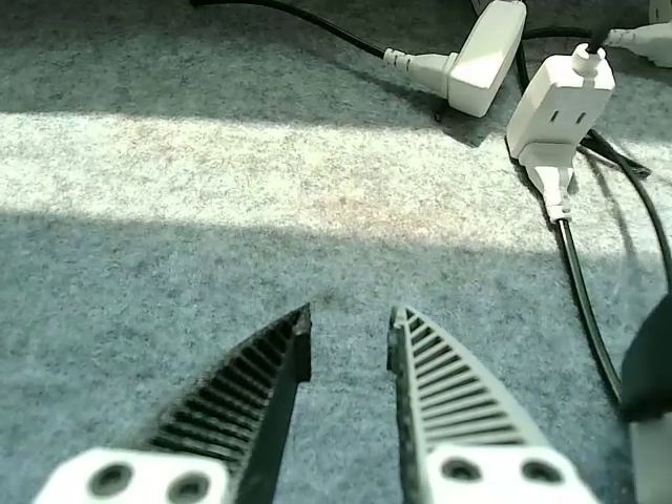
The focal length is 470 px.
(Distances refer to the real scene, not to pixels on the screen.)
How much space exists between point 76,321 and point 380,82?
0.190 metres

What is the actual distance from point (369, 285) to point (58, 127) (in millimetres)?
168

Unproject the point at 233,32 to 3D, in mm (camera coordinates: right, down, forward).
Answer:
(-59, -127, 276)

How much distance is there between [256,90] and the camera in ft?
0.826

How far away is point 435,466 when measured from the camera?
0.247 feet

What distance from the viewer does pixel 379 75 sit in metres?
0.264

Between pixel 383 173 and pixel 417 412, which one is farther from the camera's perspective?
pixel 383 173

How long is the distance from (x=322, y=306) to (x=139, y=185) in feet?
0.333

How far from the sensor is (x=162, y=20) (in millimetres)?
278

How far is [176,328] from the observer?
18.1cm

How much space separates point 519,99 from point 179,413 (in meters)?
0.242

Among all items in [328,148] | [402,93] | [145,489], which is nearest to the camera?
[145,489]

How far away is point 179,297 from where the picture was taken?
7.36 inches

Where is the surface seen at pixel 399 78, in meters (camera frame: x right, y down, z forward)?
(0.035, -0.096, 0.264)

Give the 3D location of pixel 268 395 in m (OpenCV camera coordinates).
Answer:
(-0.014, 0.030, 0.098)

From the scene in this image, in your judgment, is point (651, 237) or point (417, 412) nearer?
point (417, 412)

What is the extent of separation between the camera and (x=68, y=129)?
0.751 ft

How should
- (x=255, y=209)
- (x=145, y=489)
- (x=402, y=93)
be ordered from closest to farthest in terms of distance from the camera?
(x=145, y=489) < (x=255, y=209) < (x=402, y=93)

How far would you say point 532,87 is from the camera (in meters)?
0.211

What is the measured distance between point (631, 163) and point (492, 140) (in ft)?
0.228

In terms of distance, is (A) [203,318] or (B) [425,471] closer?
(B) [425,471]

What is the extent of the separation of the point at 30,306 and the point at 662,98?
13.11 inches

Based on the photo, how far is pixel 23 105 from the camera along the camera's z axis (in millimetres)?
235
